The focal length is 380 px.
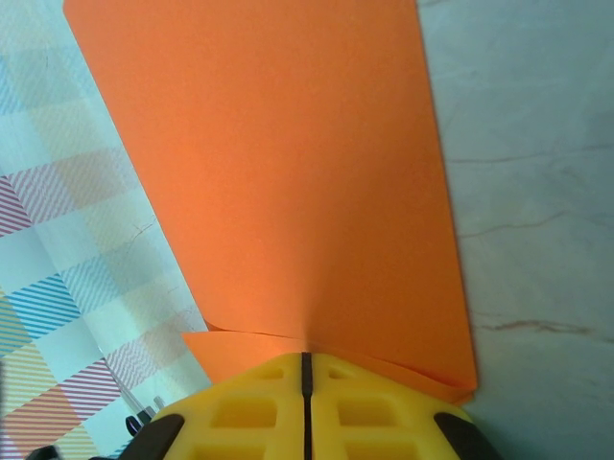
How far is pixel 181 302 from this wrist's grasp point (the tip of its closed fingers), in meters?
0.084

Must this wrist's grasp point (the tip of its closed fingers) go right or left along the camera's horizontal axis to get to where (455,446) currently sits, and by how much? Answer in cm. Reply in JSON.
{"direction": "right", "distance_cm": 2.0}

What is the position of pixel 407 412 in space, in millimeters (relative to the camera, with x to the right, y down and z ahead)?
(17, 30, 62)

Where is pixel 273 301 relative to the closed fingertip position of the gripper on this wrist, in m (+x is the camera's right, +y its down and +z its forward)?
(-0.009, -0.017, 0.002)

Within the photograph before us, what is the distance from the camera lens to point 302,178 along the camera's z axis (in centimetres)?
6.8

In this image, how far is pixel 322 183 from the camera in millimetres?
64

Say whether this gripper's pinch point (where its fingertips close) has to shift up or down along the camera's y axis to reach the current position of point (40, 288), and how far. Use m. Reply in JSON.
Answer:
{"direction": "down", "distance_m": 0.060}

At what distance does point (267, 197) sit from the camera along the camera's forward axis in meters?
0.078

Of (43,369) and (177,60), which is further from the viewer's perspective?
(43,369)

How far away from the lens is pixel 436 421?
6.0 cm

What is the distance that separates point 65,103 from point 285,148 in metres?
0.143

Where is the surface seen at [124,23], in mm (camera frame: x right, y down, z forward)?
(-42, -49, 89)

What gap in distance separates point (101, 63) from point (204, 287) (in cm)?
7.4

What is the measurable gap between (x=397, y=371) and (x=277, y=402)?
2.3cm

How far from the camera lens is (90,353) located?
666 millimetres

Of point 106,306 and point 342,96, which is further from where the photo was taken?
point 106,306

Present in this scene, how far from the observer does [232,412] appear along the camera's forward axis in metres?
0.070

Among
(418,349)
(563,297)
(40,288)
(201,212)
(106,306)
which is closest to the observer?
(563,297)

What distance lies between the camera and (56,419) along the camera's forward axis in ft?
2.083

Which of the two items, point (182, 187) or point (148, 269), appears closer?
point (182, 187)

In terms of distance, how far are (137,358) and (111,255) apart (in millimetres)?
154

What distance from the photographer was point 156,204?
0.416 ft

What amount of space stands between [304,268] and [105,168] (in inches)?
4.78

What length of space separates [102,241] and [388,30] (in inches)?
9.06

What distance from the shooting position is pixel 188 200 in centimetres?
10.6

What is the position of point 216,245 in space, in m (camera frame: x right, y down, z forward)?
(-0.024, 0.004, 0.105)

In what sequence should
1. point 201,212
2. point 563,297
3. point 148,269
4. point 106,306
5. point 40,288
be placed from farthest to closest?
point 40,288
point 106,306
point 148,269
point 201,212
point 563,297
